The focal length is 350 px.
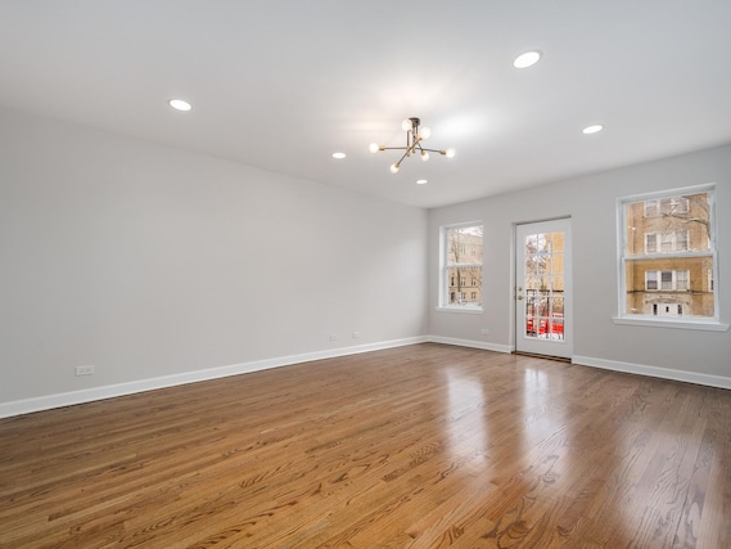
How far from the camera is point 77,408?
10.1 feet

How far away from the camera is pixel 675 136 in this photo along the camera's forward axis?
3719 millimetres

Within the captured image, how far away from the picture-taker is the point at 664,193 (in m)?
4.43

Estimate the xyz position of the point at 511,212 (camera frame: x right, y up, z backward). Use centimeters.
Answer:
(241, 102, -581)

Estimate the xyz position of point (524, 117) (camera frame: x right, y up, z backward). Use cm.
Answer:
(145, 143, -322)

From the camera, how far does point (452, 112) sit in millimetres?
3128

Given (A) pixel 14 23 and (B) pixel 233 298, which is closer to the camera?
(A) pixel 14 23

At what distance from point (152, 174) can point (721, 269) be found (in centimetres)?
635

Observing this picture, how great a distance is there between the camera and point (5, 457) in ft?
7.18

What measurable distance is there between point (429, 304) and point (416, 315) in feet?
1.34

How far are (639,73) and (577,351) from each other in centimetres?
369

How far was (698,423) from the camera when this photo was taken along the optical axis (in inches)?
114

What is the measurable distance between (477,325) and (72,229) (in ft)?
19.1

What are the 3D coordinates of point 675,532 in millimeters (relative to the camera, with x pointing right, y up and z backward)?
(1405, -1176, -1630)

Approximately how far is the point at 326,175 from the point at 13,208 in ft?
11.0

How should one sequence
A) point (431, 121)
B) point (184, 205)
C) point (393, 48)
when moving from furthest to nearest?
point (184, 205)
point (431, 121)
point (393, 48)

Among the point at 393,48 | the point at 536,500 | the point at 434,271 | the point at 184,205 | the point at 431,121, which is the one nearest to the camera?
the point at 536,500

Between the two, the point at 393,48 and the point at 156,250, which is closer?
the point at 393,48

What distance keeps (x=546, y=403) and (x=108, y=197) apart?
4.80 metres

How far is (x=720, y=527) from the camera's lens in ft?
5.48

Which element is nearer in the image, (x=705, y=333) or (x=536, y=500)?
(x=536, y=500)

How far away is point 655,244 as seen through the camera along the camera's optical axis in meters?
4.53

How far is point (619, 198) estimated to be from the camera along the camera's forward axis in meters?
4.70
